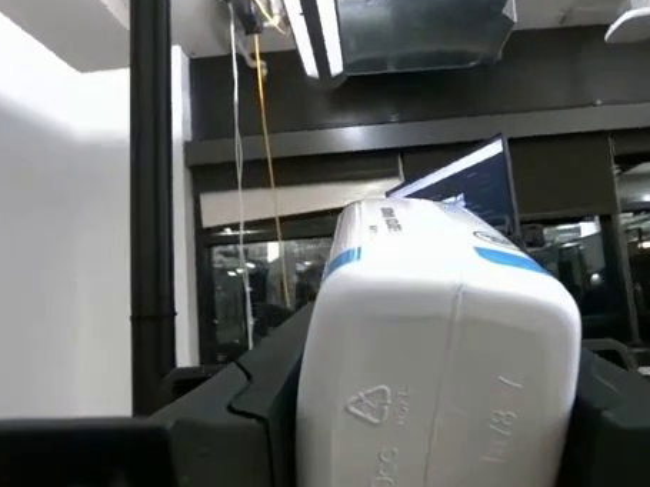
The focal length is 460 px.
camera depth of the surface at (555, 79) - 3.02m
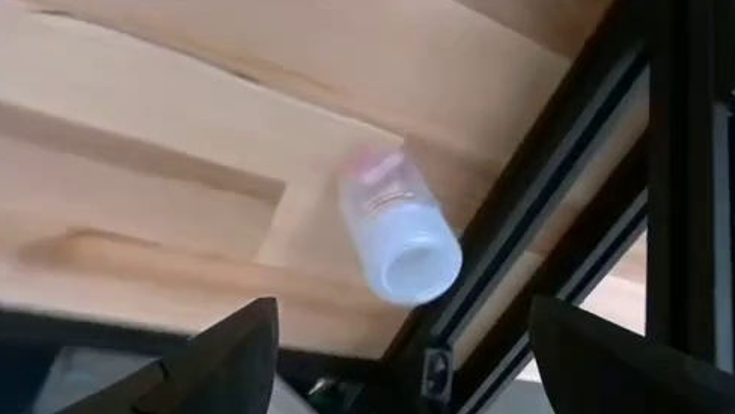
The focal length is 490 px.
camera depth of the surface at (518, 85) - 0.20m
